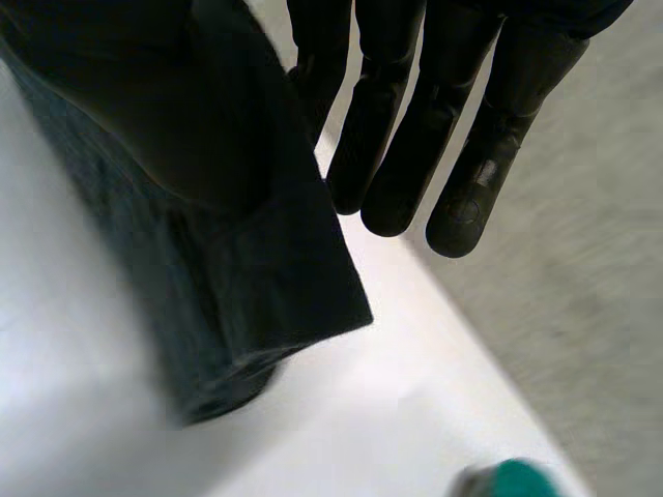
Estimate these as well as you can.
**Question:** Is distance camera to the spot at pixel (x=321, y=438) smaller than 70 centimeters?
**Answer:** yes

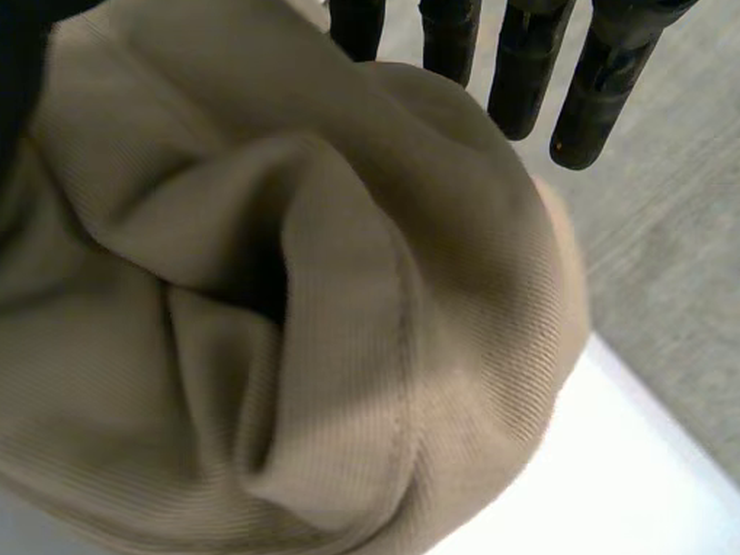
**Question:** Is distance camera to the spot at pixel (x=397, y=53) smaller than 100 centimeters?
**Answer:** yes

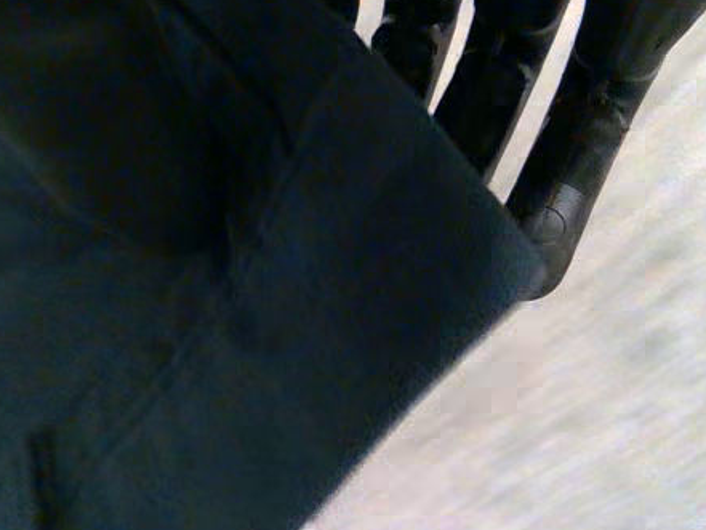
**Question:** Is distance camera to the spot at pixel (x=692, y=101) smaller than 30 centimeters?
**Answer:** no

